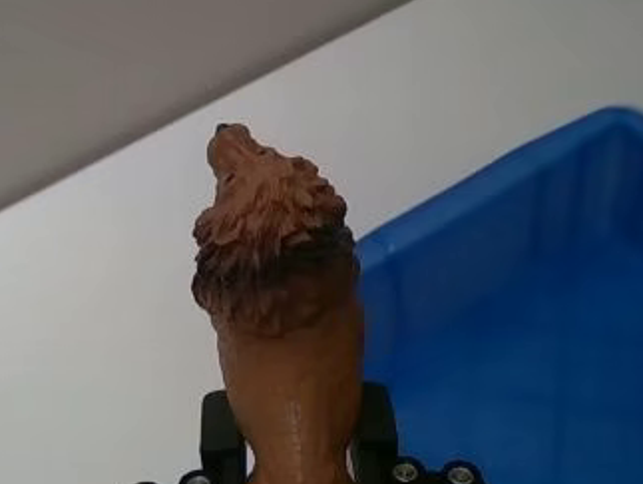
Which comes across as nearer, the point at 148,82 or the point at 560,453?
the point at 560,453

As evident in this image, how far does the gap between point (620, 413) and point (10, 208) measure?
33.0 centimetres

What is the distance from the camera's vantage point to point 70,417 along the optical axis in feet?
1.172

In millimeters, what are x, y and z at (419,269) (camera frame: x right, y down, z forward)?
(38, 10, 315)

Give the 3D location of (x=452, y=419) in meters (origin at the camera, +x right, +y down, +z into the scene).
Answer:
(0.052, 0.070, 0.329)

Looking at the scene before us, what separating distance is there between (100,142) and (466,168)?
8.49 inches

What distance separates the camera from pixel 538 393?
33.2 cm

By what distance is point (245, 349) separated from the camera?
0.511ft

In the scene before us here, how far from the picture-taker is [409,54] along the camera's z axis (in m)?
0.478

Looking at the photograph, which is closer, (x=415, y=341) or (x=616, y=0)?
(x=415, y=341)

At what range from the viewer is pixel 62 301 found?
1.300ft

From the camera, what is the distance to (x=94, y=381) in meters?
0.367

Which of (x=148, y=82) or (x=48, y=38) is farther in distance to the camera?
(x=148, y=82)

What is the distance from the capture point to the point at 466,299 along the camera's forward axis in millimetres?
350

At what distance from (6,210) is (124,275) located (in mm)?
96

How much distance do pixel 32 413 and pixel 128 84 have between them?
19.3 centimetres

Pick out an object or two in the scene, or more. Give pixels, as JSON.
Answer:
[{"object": "brown lion doll", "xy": [279, 301]}]

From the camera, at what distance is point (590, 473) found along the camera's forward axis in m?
0.311
